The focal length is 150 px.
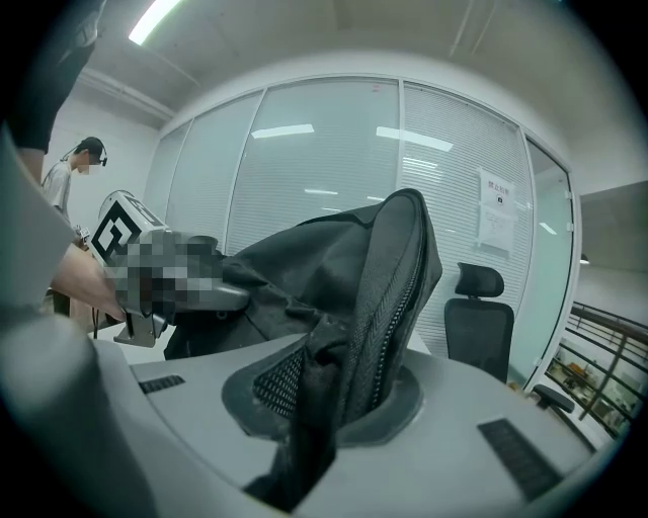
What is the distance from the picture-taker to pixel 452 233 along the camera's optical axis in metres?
0.70

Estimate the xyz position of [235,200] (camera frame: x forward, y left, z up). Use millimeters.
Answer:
(952, 635, 400)

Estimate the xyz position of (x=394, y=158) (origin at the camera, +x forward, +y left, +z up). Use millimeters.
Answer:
(734, -391, 562)

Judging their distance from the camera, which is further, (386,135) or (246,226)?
(246,226)

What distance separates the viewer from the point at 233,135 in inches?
37.06

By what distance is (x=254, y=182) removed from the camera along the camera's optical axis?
0.91 m

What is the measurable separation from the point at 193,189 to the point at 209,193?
0.860 ft

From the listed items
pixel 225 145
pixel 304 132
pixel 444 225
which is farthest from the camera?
pixel 225 145

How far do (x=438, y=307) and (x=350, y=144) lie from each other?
1070 millimetres

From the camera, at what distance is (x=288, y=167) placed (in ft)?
2.82

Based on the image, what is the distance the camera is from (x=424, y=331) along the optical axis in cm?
74.5

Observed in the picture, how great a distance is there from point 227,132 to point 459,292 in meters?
1.98

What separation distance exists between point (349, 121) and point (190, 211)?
4.757 feet

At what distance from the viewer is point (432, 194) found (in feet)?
2.32

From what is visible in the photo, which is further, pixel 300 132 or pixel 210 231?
pixel 210 231

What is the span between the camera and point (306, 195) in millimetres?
848

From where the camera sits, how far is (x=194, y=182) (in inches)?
41.31
